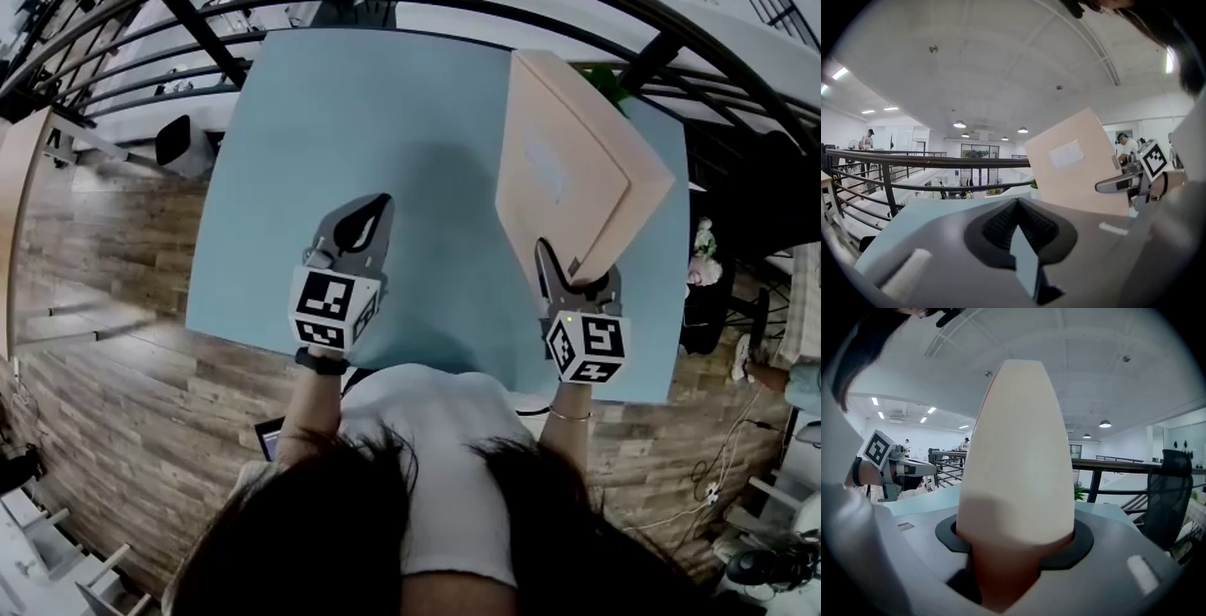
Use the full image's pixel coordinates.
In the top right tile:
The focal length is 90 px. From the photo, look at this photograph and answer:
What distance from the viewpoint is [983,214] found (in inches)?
2.75

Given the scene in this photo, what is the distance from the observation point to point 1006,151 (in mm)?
6602

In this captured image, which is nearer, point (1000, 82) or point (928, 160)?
point (928, 160)

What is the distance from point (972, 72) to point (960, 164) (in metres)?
2.908

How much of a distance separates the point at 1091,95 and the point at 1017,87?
9.494 feet

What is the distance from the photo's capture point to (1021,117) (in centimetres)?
453.4

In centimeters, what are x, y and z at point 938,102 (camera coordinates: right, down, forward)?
(-298.8, -204.7, 276.5)

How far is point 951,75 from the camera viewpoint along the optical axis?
1.891 metres

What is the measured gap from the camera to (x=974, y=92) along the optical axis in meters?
2.768

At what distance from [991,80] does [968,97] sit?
1.120m

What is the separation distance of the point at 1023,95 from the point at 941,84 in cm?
290.2

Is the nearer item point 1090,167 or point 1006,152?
point 1090,167

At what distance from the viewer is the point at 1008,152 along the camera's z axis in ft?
21.637

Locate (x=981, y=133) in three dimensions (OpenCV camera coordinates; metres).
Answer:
(-1.953, -1.253, 5.459)

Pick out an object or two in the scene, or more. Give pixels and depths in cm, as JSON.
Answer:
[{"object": "raised folder", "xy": [1080, 157], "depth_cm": 21.7}]

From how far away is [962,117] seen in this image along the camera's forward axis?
410.1 cm

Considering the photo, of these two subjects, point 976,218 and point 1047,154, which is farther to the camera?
point 1047,154

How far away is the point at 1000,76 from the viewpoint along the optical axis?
226.9cm
